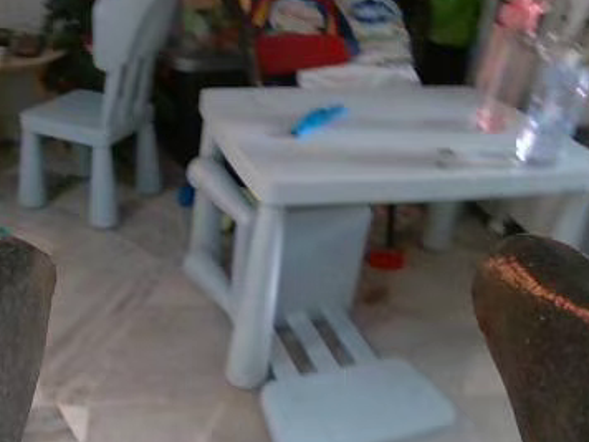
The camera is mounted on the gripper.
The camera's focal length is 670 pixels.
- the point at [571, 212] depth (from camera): 4.7 feet
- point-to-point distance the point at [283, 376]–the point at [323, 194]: 1.2 feet
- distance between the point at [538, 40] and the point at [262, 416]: 3.0 feet
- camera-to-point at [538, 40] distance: 4.6 feet
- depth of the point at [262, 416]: 4.1 feet
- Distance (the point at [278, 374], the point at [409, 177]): 1.5 feet
